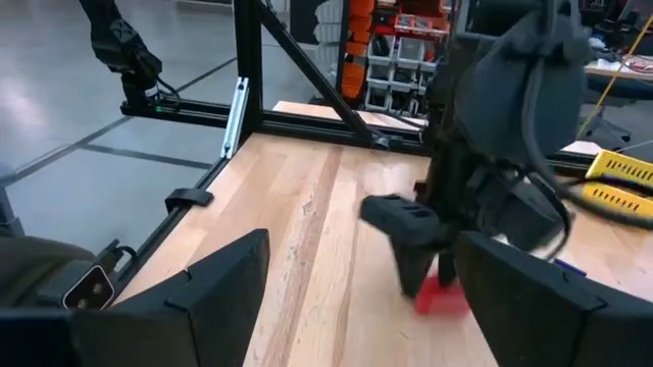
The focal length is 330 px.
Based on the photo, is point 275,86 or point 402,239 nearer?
point 402,239

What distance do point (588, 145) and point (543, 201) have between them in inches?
24.87

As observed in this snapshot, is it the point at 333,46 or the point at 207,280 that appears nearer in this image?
the point at 207,280

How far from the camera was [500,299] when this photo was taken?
0.080m

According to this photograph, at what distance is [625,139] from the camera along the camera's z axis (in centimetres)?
275.0

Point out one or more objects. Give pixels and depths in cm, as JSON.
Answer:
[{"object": "block", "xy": [444, 296], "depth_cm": 33.0}]

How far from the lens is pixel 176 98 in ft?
2.273

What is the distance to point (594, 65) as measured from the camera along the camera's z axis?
178.1cm

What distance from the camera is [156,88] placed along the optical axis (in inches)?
26.34

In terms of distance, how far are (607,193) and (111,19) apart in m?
0.831

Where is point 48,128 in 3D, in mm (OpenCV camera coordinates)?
(-1874, -382, 2197)

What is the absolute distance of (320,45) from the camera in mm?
2553

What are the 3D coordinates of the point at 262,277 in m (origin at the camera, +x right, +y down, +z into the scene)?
(-0.019, 0.027, 0.097)

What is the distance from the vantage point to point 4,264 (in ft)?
1.631

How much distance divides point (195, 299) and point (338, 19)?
260.5cm

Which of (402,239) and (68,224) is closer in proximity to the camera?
(402,239)

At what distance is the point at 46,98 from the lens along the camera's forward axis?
2593 millimetres

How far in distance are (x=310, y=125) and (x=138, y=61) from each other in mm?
334
